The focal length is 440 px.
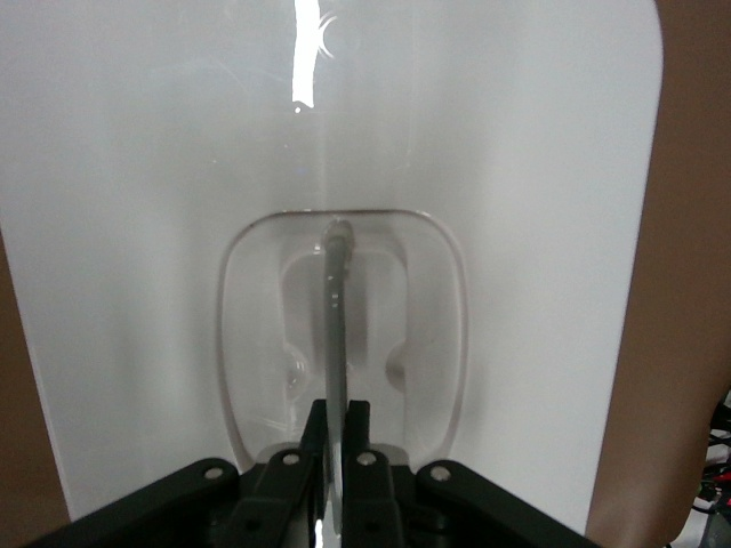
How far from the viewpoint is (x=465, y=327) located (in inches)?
8.30

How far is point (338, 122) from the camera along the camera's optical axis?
178mm

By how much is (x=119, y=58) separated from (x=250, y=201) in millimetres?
70

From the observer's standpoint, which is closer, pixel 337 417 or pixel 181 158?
pixel 337 417

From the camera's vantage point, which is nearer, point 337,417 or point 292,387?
point 337,417

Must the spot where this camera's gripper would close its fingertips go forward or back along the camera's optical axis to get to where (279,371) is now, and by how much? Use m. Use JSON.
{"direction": "forward", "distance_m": 0.043}

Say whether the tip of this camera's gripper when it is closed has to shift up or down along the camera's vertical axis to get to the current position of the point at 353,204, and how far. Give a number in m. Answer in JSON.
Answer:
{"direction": "up", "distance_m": 0.094}

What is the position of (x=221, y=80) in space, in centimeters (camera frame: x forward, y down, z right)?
(17.0, -7.7, -5.7)

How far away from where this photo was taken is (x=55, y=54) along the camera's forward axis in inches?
6.33

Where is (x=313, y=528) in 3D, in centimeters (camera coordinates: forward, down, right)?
(12.1, 6.9, -1.5)

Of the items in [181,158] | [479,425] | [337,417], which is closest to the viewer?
[337,417]

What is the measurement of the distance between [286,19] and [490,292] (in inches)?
5.56

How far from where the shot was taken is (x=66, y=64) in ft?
0.535

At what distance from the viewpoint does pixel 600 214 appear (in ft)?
0.631

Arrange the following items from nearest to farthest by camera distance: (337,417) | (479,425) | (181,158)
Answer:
(337,417)
(181,158)
(479,425)

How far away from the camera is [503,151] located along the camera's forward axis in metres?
0.187

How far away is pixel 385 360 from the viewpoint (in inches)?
8.33

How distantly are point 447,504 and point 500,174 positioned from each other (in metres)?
0.137

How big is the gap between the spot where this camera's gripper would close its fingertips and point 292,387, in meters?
0.052

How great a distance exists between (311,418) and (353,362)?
0.208 feet

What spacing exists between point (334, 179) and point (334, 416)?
0.313ft

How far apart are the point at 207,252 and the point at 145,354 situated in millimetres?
59

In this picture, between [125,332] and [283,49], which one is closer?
[283,49]

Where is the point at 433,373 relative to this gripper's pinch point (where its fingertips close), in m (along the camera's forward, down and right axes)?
(0.051, -0.016, 0.042)

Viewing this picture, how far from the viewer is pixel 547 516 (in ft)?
0.313

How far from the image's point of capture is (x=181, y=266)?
0.198 m

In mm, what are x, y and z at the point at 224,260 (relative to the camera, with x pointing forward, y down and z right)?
(198, -8, -65)
